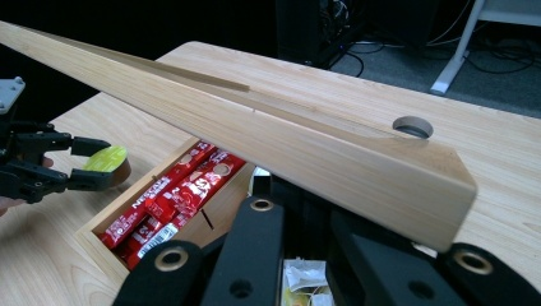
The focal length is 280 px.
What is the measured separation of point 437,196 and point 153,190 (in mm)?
243

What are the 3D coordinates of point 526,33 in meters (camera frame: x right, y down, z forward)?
(1.492, -0.694, 1.610)

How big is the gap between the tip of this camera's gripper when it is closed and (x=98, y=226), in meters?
0.206

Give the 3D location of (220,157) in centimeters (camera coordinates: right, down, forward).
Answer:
(-5.0, 0.5, 27.8)

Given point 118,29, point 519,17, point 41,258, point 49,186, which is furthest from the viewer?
point 519,17

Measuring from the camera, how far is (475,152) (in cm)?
32.7

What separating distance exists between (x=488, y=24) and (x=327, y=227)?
7.267 feet

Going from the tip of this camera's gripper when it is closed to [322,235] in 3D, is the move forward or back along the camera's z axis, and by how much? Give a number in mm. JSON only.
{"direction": "back", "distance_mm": 33}

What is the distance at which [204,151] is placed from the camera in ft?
0.914

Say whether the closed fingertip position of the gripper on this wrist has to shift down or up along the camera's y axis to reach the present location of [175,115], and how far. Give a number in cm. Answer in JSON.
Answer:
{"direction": "up", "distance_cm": 1.8}

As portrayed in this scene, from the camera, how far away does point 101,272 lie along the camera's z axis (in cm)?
28.5

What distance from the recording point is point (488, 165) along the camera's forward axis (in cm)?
31.3

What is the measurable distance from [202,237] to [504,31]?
220.8 centimetres

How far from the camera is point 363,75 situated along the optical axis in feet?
5.254

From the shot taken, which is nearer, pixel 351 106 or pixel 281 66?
pixel 351 106

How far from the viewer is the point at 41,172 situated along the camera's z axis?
265mm

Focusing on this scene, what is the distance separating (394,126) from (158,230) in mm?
315

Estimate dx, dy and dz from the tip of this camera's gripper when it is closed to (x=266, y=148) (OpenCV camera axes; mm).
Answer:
(-10, -8, -41)

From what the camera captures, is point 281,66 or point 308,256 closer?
point 308,256

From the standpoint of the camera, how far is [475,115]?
1.213ft

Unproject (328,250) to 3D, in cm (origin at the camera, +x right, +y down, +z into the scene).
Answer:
(1.7, 2.8, 7.9)

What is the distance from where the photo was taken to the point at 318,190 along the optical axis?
66mm

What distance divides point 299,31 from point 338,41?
0.298 m

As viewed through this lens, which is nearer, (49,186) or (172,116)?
(172,116)

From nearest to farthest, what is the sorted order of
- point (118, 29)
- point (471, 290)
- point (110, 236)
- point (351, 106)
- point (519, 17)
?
1. point (471, 290)
2. point (110, 236)
3. point (351, 106)
4. point (118, 29)
5. point (519, 17)

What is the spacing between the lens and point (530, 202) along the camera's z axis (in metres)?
0.275

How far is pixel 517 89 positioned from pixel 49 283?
5.965ft
